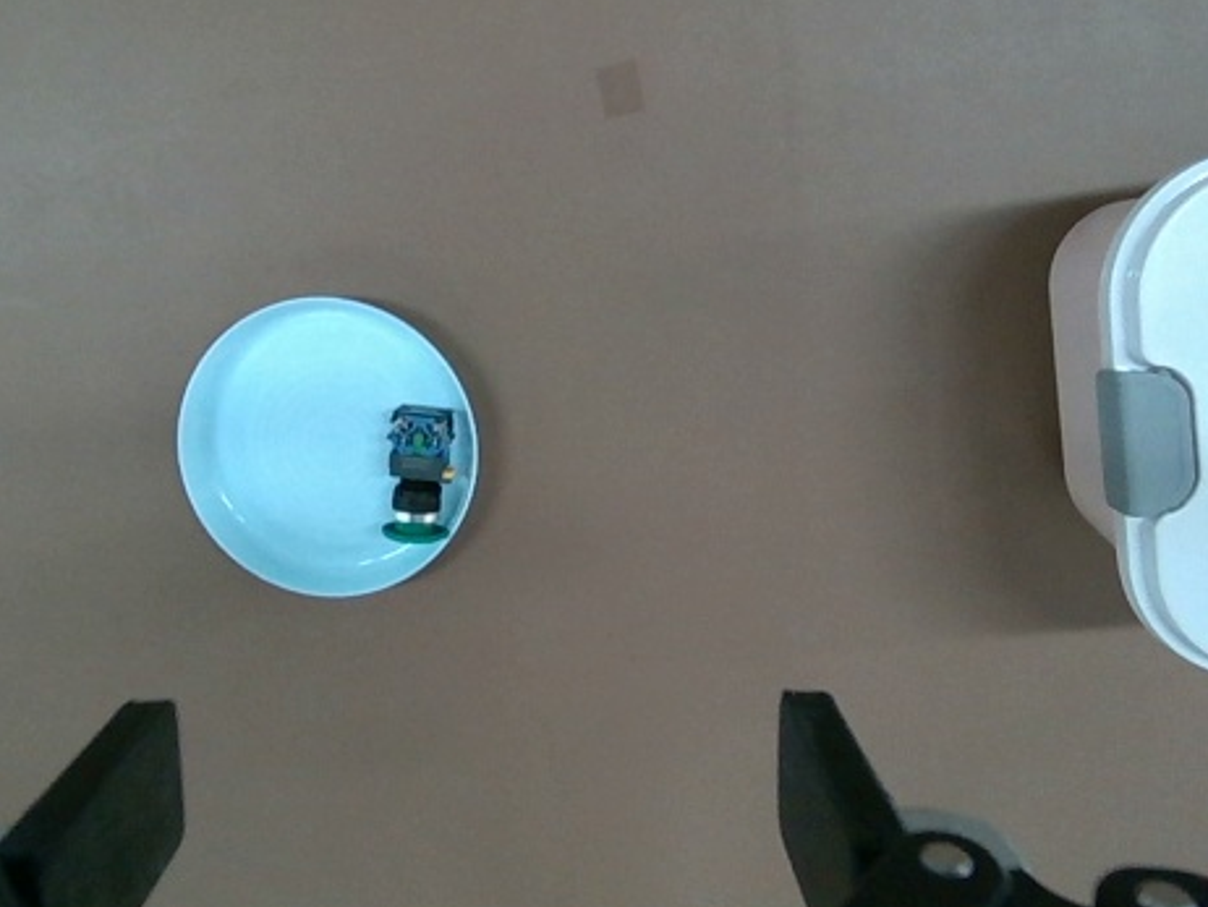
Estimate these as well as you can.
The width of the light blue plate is 7.2 inches.
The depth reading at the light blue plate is 24.6 inches.
